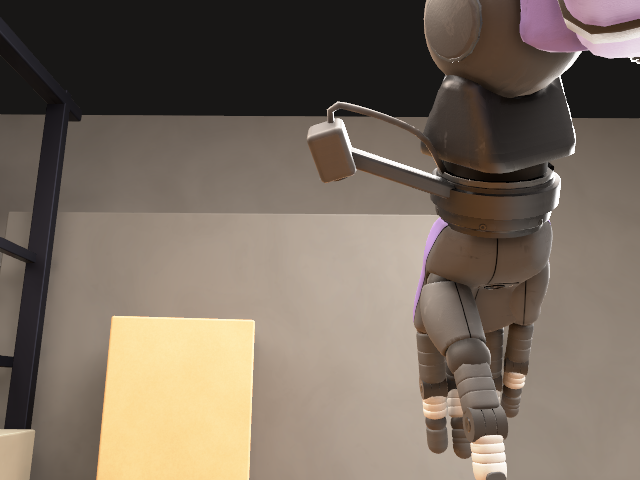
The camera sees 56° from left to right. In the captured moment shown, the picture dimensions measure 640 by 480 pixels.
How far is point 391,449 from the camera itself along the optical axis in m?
2.293

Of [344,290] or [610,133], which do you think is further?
[610,133]

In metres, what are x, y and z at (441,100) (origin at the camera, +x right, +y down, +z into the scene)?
(0.059, -0.067, 0.290)

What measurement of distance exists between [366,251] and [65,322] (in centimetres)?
125.3

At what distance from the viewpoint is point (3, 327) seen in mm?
2419

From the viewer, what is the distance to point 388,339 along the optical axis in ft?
7.854

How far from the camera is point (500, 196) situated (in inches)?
11.29

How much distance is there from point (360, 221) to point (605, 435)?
1801mm

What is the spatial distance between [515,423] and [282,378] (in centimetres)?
145.1

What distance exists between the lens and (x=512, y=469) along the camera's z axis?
120.86 inches

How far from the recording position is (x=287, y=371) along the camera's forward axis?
236.7 cm

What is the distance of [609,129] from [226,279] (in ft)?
8.101

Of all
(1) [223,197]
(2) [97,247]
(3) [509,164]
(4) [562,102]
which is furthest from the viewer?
(1) [223,197]

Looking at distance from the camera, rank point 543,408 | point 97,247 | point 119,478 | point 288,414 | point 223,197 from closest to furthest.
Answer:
point 119,478 < point 288,414 < point 97,247 < point 543,408 < point 223,197

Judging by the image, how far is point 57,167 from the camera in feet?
8.045

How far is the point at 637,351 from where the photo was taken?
3.208 meters

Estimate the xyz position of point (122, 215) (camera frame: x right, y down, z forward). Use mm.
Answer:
(-831, -103, 2528)

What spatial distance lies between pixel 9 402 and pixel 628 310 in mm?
3017

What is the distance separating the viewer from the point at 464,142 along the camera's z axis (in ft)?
0.930

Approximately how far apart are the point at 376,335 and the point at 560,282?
4.685 ft

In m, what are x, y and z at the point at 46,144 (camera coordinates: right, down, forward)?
(-1.127, -0.394, 2.475)

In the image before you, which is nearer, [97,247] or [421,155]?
[97,247]
